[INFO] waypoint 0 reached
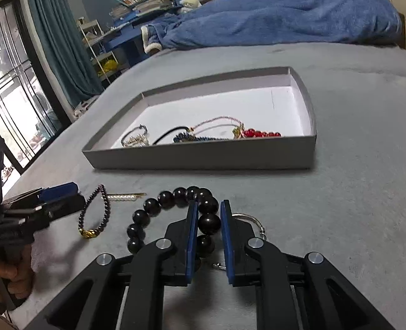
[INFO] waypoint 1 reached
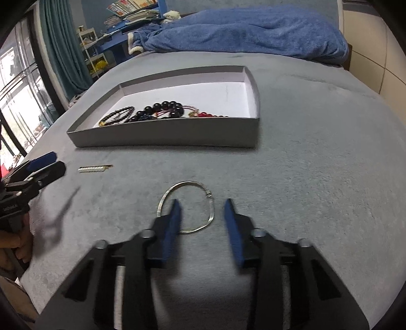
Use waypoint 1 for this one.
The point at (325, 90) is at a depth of 25.3 cm.
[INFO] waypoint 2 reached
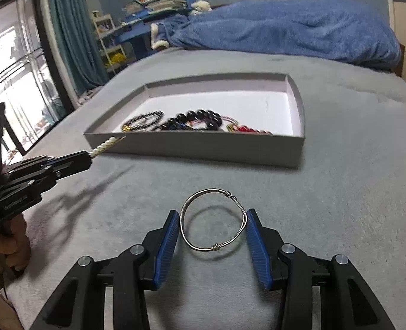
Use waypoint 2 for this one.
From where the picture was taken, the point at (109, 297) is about 9.6 cm away.
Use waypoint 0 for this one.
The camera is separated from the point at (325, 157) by 16.0 cm.
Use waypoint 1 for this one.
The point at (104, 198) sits 13.7 cm from the camera.
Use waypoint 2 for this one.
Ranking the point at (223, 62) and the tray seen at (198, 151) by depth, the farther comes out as the point at (223, 62).
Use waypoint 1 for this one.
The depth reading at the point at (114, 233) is 11.1 cm.
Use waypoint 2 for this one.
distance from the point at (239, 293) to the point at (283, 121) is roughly 20.5 cm
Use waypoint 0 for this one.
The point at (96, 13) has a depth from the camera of 149.5 cm.
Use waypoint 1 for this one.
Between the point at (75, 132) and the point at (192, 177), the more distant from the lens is the point at (75, 132).
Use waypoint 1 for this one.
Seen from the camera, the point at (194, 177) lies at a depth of 14.1 cm.
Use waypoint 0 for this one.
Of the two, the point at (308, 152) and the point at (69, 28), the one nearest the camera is the point at (308, 152).
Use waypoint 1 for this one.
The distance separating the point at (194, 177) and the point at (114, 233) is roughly 8.9 cm.
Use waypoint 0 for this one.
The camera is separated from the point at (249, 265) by 6.6 cm.
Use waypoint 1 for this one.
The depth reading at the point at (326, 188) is 11.0 cm.
